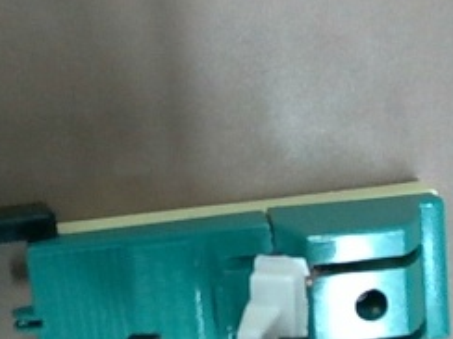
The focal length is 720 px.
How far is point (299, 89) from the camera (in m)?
0.23
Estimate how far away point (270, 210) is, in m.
0.21
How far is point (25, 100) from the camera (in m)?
0.22
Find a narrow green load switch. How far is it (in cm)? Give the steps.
Pixel: (162, 271)
Edge pixels: (15, 322), (447, 273)
Size in pixels = √((447 − 15)² + (322 − 273)²) = 435 px
Real size ≈ 12.5 cm
Distance = focal length × real size / size in pixels = 720 × 12.5 / 435 = 20.7 cm
